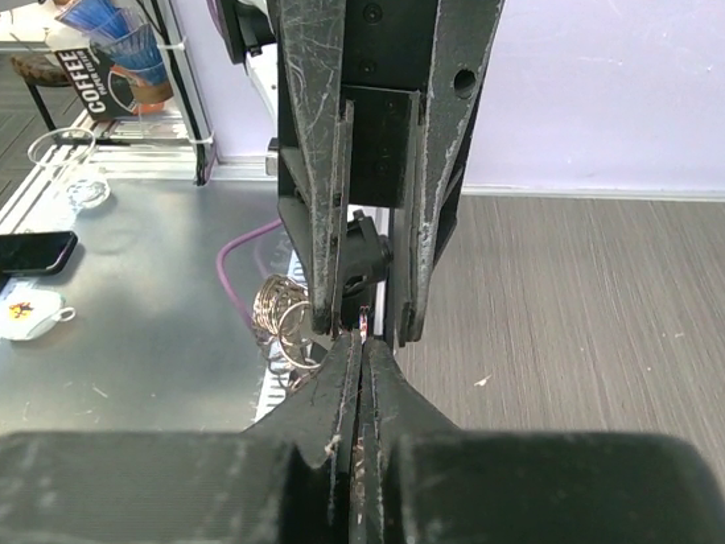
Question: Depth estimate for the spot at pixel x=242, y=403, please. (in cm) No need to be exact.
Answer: about 55 cm

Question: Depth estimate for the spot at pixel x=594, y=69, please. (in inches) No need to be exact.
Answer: about 27 in

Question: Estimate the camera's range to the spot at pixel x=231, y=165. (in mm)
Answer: about 834 mm

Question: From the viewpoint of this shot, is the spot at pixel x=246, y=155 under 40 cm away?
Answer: no

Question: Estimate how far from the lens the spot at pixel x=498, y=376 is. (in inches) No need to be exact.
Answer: about 22 in

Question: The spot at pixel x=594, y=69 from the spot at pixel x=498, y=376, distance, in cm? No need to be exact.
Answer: about 44 cm

